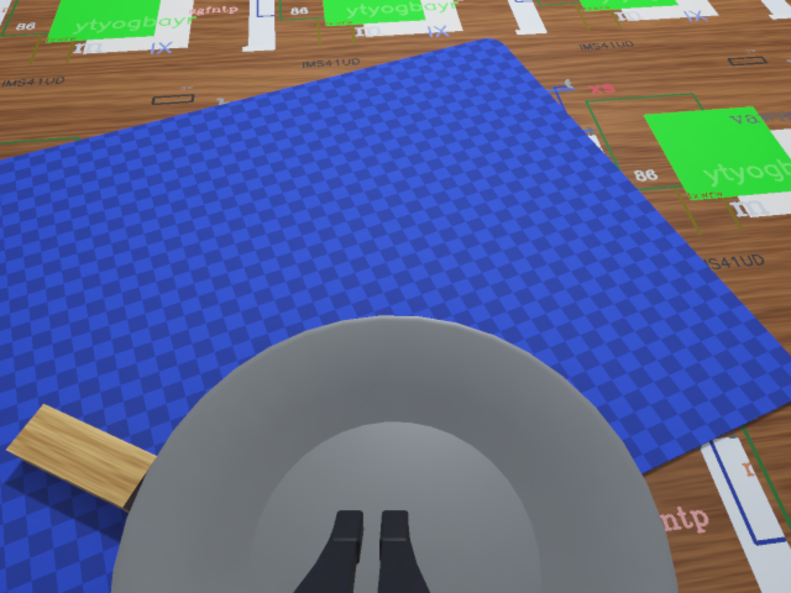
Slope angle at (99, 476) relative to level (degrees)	0
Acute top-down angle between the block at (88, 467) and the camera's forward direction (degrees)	68
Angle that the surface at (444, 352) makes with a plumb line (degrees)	61
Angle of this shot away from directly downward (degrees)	34
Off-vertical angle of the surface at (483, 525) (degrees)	90
